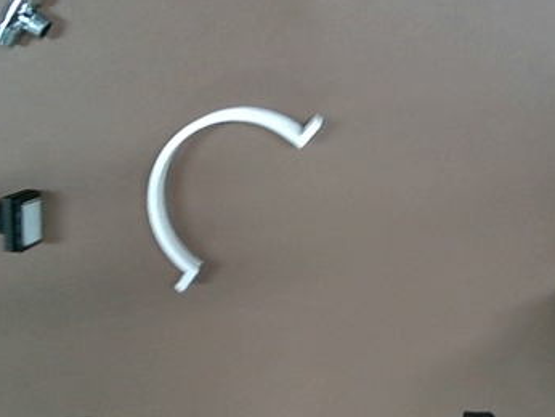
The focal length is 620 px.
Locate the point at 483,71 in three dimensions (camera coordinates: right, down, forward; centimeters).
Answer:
(17.9, -11.9, 52.5)

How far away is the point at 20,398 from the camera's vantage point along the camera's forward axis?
0.64 meters

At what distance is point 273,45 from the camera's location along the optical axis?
53.0 cm

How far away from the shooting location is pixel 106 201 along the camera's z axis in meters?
0.58

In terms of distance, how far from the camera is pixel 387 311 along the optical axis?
23.23 inches

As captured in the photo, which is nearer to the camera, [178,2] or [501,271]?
[178,2]

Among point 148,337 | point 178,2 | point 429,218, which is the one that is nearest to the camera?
point 178,2

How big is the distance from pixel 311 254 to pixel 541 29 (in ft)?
0.93

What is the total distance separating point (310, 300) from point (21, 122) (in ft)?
1.00

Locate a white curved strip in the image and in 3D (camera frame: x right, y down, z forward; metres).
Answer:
[157, 196], at (-0.104, -0.011, 0.557)

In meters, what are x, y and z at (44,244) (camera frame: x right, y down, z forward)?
(-0.214, 0.033, 0.590)

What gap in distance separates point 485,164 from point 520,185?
0.04 m

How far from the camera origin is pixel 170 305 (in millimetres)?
600

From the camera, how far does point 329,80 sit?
53.5 centimetres

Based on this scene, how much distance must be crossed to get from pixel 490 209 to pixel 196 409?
0.35 m

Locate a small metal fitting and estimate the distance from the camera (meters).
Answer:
[21, 12], 0.527 meters

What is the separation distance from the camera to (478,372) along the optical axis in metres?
0.60

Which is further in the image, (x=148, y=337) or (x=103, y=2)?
(x=148, y=337)

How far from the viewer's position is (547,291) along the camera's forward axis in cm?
57.5
